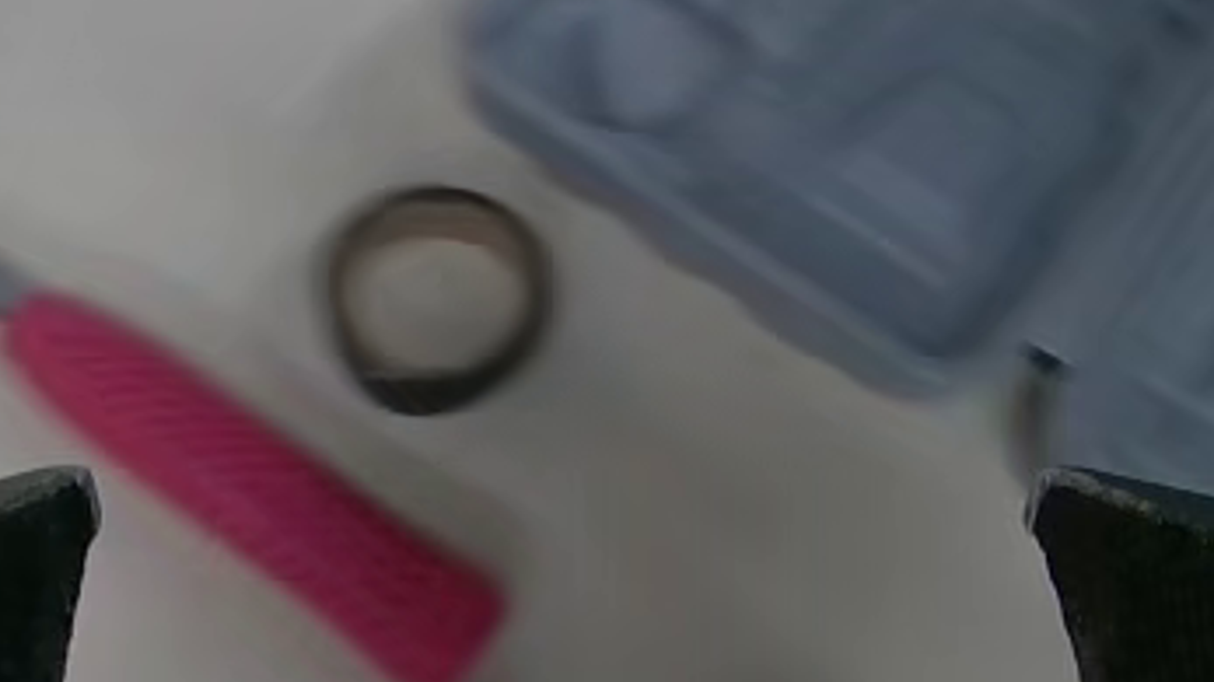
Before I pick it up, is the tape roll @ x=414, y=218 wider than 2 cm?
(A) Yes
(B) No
A
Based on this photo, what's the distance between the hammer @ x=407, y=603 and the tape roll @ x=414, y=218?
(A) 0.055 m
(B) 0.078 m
B
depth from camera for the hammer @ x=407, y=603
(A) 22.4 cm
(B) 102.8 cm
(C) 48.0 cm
A
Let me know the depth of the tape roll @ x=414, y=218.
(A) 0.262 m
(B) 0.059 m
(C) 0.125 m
A
